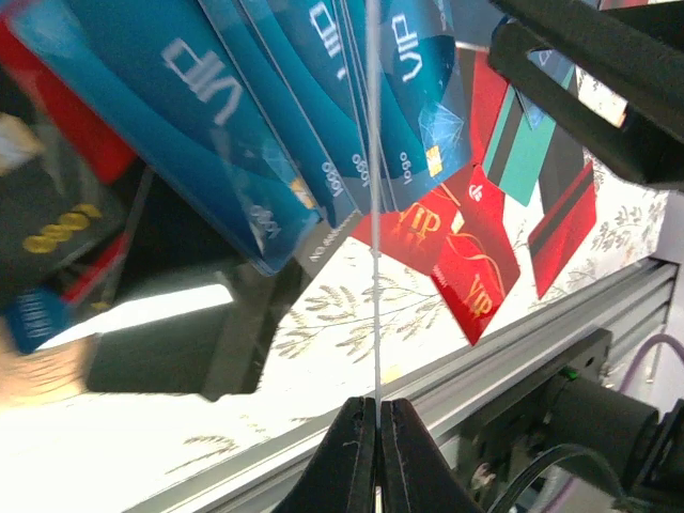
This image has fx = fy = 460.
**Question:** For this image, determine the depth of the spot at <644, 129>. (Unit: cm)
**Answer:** Around 16.2 cm

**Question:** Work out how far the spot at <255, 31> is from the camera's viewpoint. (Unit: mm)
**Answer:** Around 124 mm

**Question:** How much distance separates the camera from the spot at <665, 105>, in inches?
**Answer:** Around 3.9 in

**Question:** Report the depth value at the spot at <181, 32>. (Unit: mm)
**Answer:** Around 114 mm

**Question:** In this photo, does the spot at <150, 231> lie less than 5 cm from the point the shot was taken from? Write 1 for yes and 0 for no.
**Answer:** 0

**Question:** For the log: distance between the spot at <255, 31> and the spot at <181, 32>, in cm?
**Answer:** Around 2.0 cm

